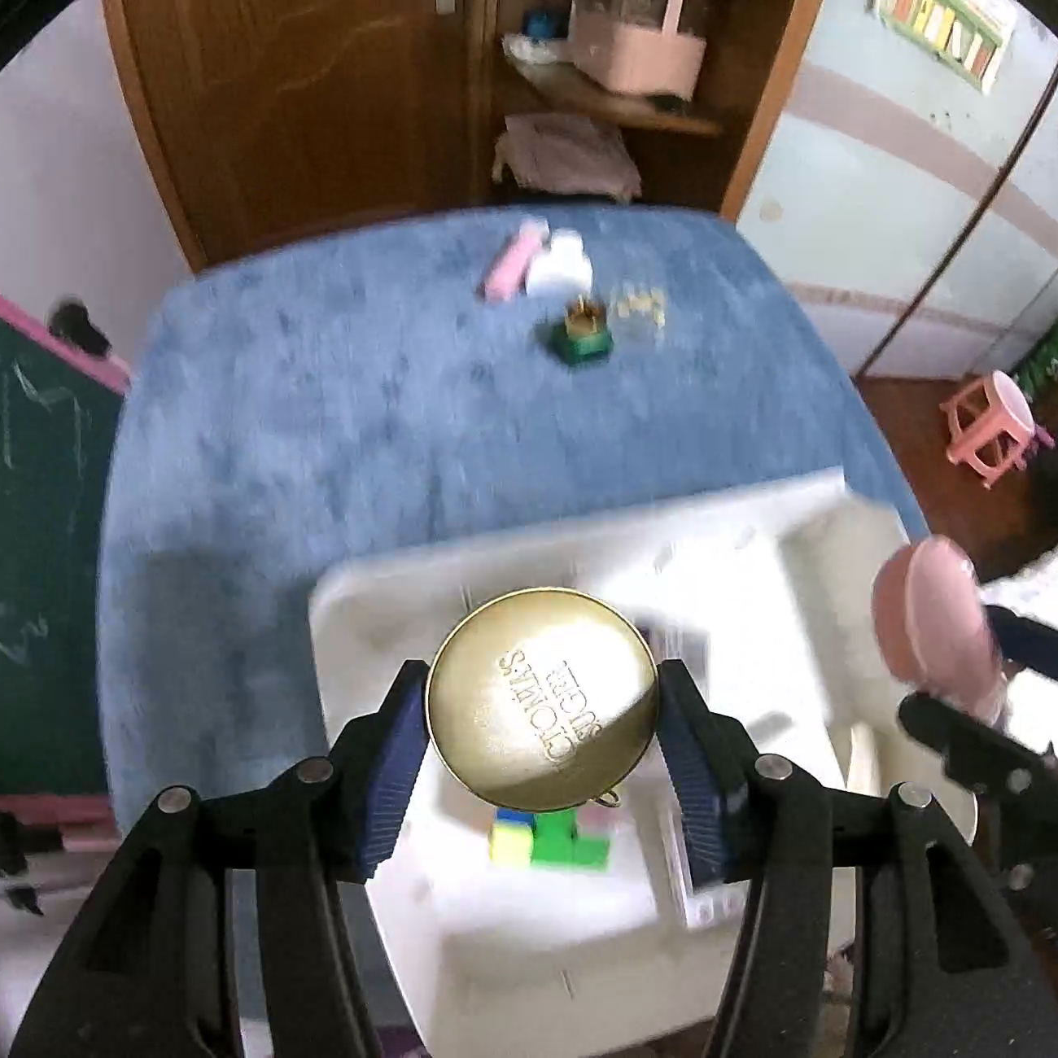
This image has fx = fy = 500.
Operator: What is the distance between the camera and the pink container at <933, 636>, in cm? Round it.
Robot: The camera is 10 centimetres from the pink container at <933, 636>.
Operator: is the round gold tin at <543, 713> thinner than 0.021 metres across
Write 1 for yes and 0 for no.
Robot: 0
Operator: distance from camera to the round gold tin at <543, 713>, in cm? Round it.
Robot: 10 centimetres, roughly.
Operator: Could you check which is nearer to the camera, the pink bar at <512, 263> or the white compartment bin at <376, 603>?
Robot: The white compartment bin is closest.
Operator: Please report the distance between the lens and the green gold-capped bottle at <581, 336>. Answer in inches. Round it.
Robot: Maybe 13 inches.
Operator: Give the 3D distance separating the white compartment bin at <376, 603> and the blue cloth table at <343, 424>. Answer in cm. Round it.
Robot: Straight line: 16 centimetres.
